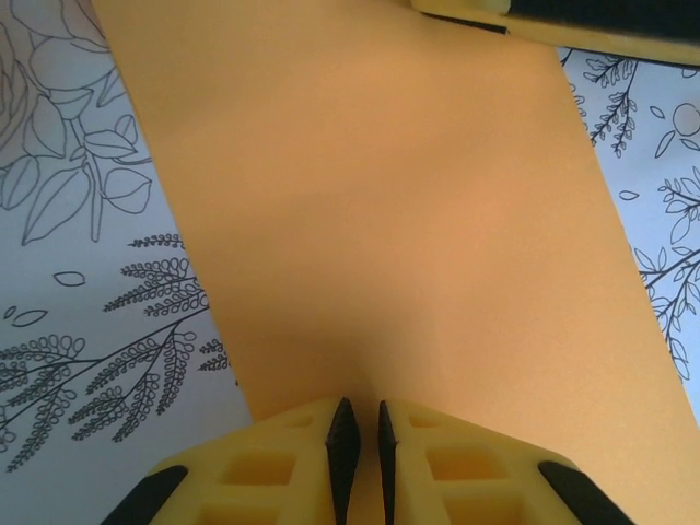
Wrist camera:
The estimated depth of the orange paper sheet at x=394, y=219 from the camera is ninety-six millimetres.
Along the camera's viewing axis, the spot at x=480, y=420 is ninety-nine millimetres out.
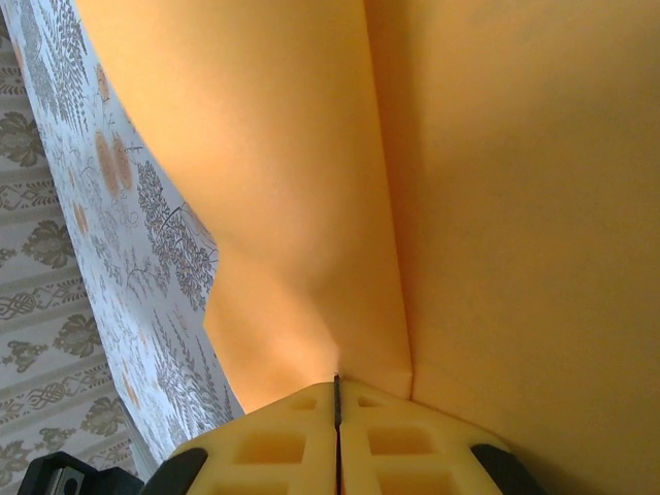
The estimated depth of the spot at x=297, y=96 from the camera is sixty-six millimetres.
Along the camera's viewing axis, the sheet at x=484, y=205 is fifty-seven millimetres out.
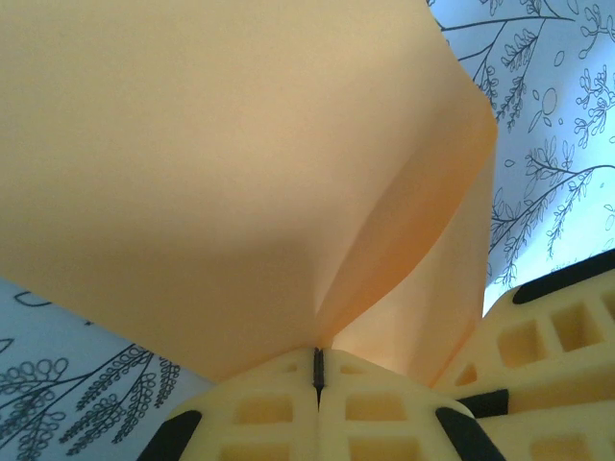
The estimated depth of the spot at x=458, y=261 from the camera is one hundred seventeen millimetres.
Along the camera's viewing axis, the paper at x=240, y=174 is seventy-three millimetres out.
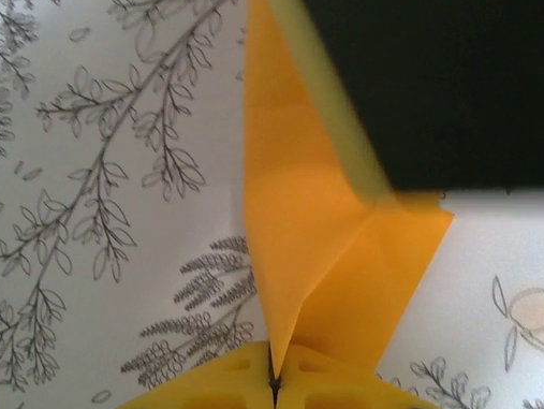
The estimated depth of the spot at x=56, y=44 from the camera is one hundred seven millimetres.
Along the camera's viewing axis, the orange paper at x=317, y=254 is ninety-two millimetres out.
